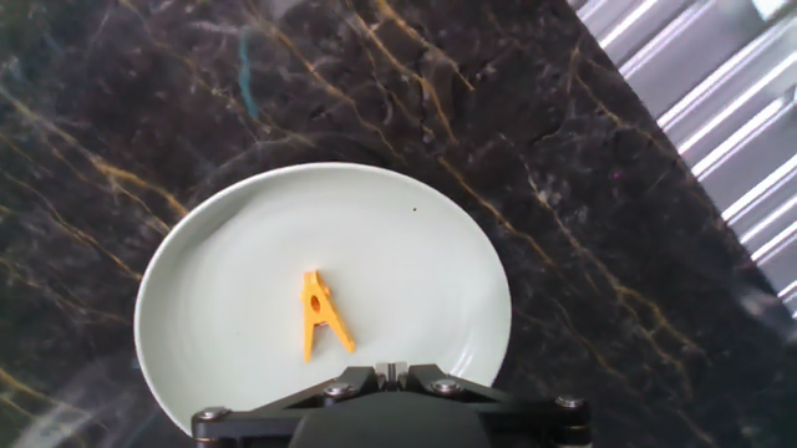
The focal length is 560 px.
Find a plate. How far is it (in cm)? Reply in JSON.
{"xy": [346, 219], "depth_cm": 30.3}
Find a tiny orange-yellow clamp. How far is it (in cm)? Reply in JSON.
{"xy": [321, 312], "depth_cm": 31.4}
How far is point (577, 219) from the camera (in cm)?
32.7
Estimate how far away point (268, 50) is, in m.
0.267
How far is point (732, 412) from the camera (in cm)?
40.8
